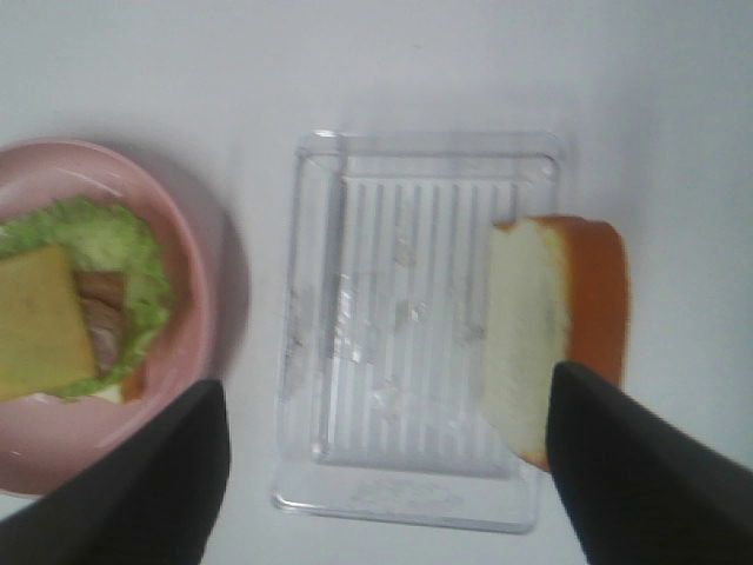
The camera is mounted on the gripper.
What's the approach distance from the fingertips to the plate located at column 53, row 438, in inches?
8.0 in
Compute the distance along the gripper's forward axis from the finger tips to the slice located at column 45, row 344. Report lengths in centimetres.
19.2 cm
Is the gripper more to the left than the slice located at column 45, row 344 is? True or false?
false
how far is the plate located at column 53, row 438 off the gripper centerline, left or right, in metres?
left 0.192 m
